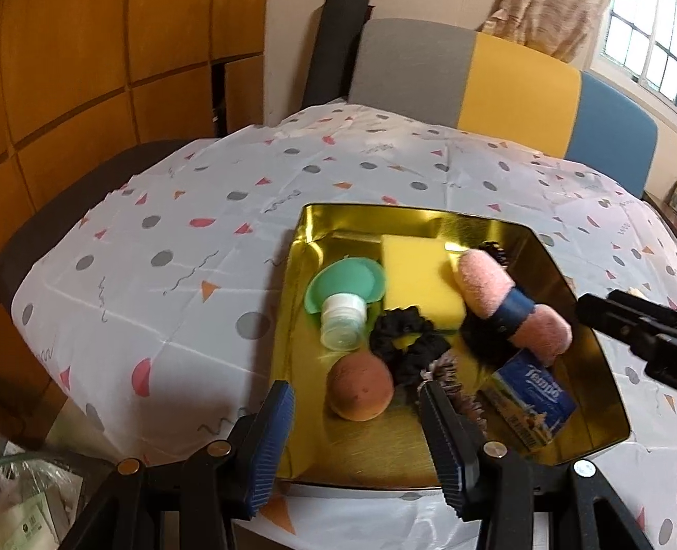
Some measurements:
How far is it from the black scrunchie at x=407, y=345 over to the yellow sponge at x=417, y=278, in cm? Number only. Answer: 7.1
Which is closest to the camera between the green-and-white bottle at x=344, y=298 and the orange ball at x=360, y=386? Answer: orange ball
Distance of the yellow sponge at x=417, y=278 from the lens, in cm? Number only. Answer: 27.6
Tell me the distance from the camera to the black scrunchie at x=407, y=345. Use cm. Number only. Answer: 22.9
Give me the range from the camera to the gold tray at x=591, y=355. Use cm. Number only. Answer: 21.4
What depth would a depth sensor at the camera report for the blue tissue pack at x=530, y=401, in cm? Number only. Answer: 19.2
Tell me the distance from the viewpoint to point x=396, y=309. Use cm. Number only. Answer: 23.8
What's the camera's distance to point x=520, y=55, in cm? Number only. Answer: 71.1
